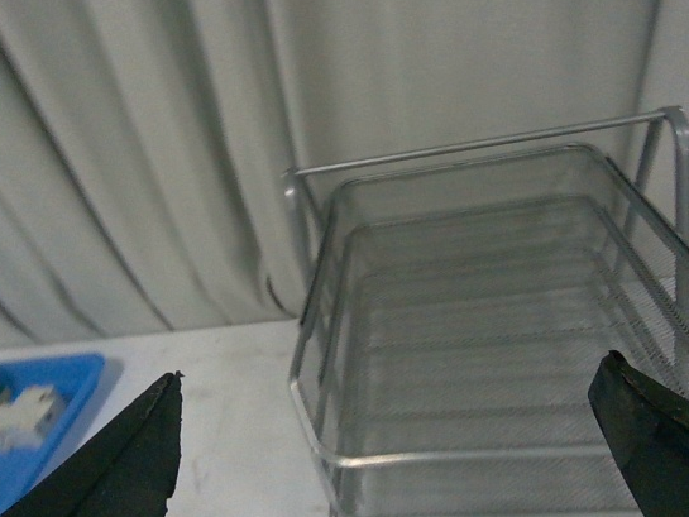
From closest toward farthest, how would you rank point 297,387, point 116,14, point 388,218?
point 297,387
point 116,14
point 388,218

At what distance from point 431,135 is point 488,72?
0.079m

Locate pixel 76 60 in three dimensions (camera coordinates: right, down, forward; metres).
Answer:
(-0.254, -0.189, 0.466)

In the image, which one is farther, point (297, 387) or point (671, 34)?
point (671, 34)

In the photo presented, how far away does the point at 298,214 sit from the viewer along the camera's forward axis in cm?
40.7

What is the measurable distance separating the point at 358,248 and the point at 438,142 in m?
0.156

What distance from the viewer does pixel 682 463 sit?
0.257 ft

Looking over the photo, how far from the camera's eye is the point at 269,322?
67.3cm

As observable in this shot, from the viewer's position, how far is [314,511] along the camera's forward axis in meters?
0.445

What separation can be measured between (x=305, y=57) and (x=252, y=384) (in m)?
0.364

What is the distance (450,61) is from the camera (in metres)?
0.469

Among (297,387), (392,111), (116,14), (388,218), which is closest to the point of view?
(297,387)

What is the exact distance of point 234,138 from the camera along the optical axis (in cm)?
48.6

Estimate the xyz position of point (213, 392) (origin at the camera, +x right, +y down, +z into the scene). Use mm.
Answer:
(-156, 159, 588)

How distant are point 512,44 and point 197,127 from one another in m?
0.304

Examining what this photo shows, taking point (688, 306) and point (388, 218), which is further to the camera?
point (388, 218)

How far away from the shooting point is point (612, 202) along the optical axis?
1.638ft

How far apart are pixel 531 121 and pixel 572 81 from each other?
5.0cm

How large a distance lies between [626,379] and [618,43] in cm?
46.4

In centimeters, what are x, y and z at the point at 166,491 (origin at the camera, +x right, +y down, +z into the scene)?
(-3.2, 4.2, 8.8)

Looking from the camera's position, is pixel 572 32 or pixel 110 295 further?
pixel 110 295

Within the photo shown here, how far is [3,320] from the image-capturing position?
0.692m

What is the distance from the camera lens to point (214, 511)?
46.3 centimetres
